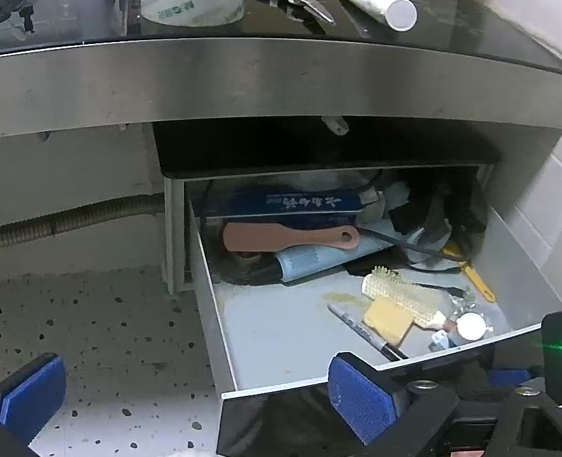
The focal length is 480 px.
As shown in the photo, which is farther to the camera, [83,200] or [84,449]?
[83,200]

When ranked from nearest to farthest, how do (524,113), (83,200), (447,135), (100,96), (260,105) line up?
(100,96)
(260,105)
(524,113)
(447,135)
(83,200)

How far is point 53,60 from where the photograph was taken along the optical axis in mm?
292

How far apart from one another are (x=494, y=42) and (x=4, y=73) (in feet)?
1.544

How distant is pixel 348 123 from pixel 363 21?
20.3cm

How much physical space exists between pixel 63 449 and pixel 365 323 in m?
0.627

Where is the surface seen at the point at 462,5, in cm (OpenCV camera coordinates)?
(26.1, -30.5, 57.1)

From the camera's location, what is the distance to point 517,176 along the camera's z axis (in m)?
0.603

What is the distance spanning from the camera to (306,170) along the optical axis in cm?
53.1

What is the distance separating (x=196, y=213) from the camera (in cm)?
51.5

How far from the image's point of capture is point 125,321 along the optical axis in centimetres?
101.5

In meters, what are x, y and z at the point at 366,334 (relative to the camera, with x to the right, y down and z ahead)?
(0.100, 0.119, 0.528)

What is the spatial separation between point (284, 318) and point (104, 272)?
2.377ft

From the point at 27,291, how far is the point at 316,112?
932mm

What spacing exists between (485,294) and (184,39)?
19.90 inches

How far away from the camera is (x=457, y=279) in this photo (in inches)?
24.51

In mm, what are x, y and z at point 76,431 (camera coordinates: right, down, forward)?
(-384, 394, 793)

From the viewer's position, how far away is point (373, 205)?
2.010 ft

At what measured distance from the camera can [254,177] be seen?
0.541 meters

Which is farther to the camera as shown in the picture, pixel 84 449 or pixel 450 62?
pixel 84 449

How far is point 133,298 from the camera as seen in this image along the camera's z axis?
1.070 meters

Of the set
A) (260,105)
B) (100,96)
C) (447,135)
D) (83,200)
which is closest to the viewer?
(100,96)

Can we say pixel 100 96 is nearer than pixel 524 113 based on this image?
Yes
